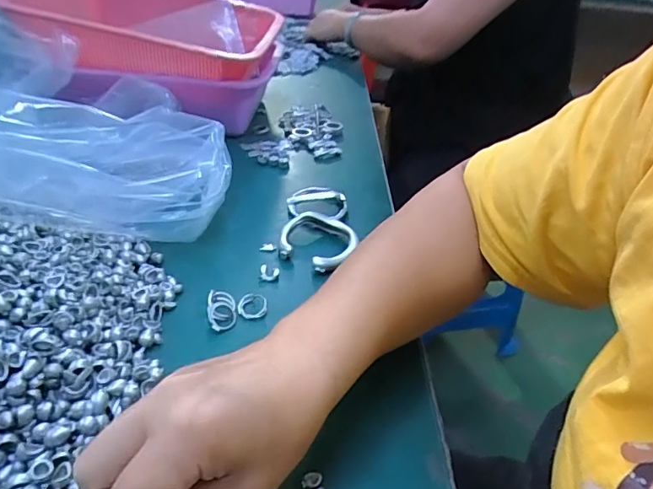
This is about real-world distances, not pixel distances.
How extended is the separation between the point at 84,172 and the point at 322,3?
2.684 feet

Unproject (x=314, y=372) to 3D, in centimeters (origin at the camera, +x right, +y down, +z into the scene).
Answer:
(-0.6, 6.2, 23.3)

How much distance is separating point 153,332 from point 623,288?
0.277 meters

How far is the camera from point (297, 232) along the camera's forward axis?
1.427ft

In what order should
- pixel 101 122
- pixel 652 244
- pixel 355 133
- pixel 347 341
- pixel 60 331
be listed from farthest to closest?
pixel 355 133, pixel 101 122, pixel 60 331, pixel 347 341, pixel 652 244

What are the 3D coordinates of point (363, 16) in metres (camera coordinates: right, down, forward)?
(0.060, -0.373, 0.777)

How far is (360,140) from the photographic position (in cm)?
59.8

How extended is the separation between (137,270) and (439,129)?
629 millimetres

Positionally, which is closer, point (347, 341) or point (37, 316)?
point (347, 341)

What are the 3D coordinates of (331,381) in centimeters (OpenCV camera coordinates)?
(0.2, 6.8, 23.8)

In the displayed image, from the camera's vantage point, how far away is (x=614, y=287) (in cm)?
21.1

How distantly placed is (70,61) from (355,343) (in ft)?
1.549

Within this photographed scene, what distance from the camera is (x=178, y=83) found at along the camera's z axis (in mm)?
515

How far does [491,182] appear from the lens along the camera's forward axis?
0.292 meters

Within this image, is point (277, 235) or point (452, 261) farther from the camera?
point (277, 235)

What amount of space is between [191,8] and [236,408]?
1.895 ft

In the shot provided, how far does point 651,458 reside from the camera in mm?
182

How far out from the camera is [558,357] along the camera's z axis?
50.47 inches

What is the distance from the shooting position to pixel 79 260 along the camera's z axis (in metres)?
0.348

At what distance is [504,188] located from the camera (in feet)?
0.920

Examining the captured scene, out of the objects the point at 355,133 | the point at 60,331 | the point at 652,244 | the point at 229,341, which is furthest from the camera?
the point at 355,133

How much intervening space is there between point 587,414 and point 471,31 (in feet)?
2.203

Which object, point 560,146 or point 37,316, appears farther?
point 37,316
